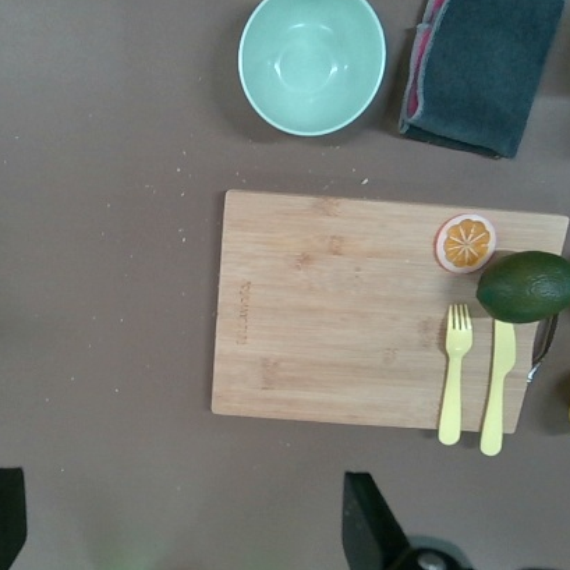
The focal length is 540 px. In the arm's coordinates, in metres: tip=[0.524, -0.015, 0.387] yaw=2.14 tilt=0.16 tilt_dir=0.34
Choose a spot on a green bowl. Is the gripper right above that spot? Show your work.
Green bowl: at (312, 42)
Where the gripper would land: (223, 246)
Gap right in the picture ≈ 0.080 m
Gap up in the picture ≈ 0.182 m
Picture right, in the arm's axes = (cos(yaw), sin(yaw)) = (cos(2.14), sin(2.14)) = (-0.539, 0.842)
Picture up, in the arm's axes = (-sin(yaw), cos(yaw)) = (-0.842, -0.539)
Move = gap right × picture right + gap up × picture up = 0.080 × (-0.539, 0.842) + 0.182 × (-0.842, -0.539) = (-0.196, -0.031) m
Target = tip + move = (0.524, -0.015) + (-0.196, -0.031) = (0.328, -0.046) m
Length of the move = √((-0.196)² + (-0.031)²) = 0.198 m
Lined up (within 0.02 m)? 0.198 ≥ 0.02, so no
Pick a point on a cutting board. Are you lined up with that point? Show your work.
Cutting board: at (337, 293)
Where the gripper would land: (223, 246)
Gap right in the picture ≈ 0.113 m
Gap up in the picture ≈ -0.048 m
Picture right, in the arm's axes = (cos(yaw), sin(yaw)) = (cos(2.14), sin(2.14)) = (-0.539, 0.842)
Picture up, in the arm's axes = (-sin(yaw), cos(yaw)) = (-0.842, -0.539)
Move = gap right × picture right + gap up × picture up = 0.113 × (-0.539, 0.842) + (-0.048) × (-0.842, -0.539) = (-0.020, 0.121) m
Target = tip + move = (0.524, -0.015) + (-0.020, 0.121) = (0.504, 0.106) m
Length of the move = √((-0.020)² + 0.121²) = 0.123 m
Lined up (within 0.02 m)? 0.123 ≥ 0.02, so no
